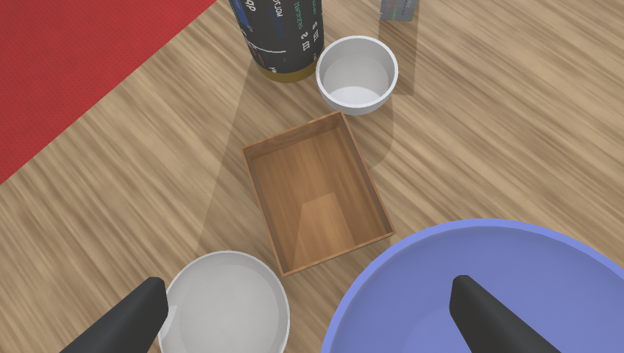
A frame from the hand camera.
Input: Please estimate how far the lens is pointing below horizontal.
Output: approximately 74 degrees
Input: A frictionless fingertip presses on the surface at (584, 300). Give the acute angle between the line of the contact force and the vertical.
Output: approximately 42 degrees
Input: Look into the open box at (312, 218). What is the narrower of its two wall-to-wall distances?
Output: approximately 8 cm
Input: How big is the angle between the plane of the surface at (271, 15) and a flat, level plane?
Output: approximately 90 degrees
